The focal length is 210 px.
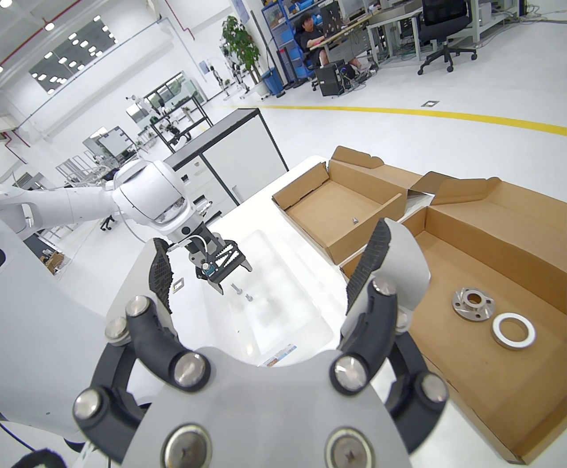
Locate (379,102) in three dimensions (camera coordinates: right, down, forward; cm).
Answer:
(135.4, -153.5, 257.2)

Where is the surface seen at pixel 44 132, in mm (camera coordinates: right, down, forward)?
(-5181, -2105, 4548)

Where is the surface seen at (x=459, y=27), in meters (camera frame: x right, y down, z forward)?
(2.223, -2.317, 2.150)

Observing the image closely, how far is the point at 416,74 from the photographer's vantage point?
103.42 inches

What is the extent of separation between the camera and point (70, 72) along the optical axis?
429.0cm

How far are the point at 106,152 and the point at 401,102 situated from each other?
571.9 cm

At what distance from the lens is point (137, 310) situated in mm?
73

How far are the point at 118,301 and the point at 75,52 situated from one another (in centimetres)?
686.3

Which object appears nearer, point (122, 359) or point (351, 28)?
point (122, 359)

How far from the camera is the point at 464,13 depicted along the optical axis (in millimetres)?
2191

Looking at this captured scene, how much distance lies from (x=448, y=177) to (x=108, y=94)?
6.483 m

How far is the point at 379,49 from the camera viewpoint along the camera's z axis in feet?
11.475

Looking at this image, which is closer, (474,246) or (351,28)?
(474,246)

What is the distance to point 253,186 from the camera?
4.150 feet

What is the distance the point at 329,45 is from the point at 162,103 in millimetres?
3536

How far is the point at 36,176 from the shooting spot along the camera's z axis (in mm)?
4741

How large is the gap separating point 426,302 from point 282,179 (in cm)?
67.8

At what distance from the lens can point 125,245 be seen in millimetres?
3107

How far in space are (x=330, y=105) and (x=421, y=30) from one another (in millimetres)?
1415

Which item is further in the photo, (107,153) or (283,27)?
(107,153)

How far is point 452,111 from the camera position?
1.799m

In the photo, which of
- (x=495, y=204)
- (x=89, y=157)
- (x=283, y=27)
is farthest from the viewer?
(x=89, y=157)

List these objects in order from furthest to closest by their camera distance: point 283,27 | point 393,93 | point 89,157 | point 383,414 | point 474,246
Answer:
1. point 89,157
2. point 283,27
3. point 393,93
4. point 474,246
5. point 383,414
